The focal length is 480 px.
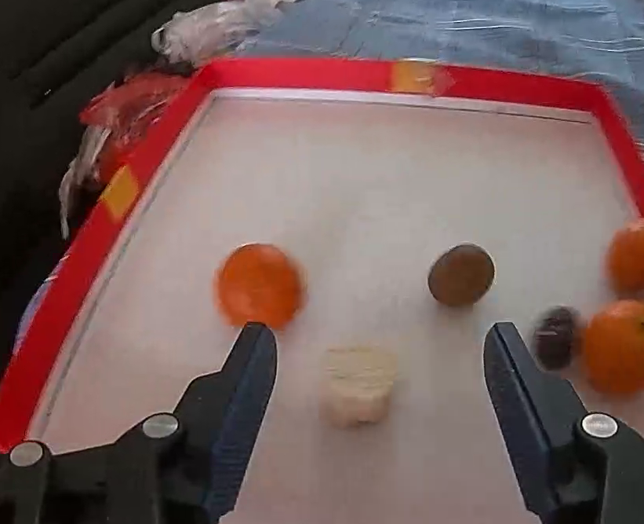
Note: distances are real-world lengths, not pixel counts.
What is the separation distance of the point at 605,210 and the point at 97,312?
25.1cm

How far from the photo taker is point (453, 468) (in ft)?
0.49

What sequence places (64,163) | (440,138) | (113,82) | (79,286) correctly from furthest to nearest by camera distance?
1. (113,82)
2. (64,163)
3. (440,138)
4. (79,286)

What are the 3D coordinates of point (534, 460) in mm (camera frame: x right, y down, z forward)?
(34, 34, 71)

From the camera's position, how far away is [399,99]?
0.936ft

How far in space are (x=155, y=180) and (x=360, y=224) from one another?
0.11 m

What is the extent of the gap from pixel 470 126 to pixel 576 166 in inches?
2.63

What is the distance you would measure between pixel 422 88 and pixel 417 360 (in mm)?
179

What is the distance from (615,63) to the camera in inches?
12.22

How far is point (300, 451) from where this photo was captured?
158mm

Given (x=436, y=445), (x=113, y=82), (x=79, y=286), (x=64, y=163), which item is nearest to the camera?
(x=436, y=445)

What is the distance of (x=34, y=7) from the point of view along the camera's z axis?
73.2 cm

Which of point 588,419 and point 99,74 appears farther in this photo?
point 99,74

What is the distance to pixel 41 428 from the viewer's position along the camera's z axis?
164 mm

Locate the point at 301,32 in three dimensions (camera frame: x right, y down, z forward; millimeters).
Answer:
(-20, -188, 370)

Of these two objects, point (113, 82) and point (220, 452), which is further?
point (113, 82)

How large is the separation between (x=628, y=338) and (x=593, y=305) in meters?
0.04

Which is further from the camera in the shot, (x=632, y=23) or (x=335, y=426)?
(x=632, y=23)

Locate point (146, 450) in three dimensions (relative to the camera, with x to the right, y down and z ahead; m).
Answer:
(-0.030, 0.032, 0.073)

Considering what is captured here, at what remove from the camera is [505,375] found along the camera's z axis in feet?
0.30

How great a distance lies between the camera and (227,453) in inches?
3.11

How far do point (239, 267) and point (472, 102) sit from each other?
190mm

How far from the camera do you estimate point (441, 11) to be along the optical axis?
1.276ft
